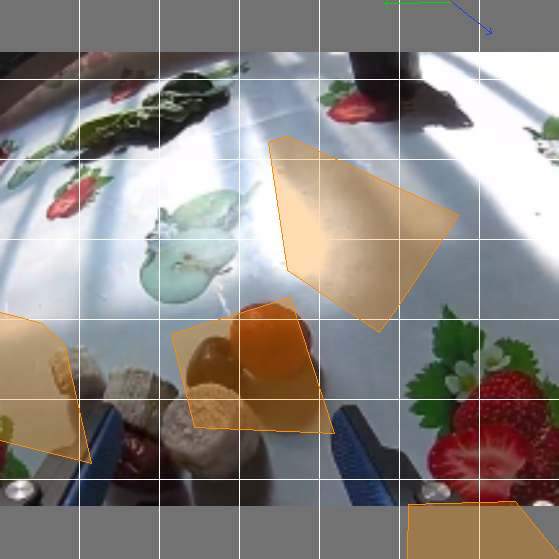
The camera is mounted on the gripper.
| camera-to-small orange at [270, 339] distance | 149 mm |
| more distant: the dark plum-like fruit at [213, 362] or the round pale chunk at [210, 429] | the dark plum-like fruit |
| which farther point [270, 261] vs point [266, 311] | point [270, 261] |
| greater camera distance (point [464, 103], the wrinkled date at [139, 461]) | point [464, 103] |
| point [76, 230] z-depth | 282 mm |
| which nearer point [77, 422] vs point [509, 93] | point [77, 422] |
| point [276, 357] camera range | 150 mm |
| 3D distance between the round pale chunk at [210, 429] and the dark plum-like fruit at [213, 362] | 33 mm |
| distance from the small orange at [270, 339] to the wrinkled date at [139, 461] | 67 mm |
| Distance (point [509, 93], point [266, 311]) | 264 mm |
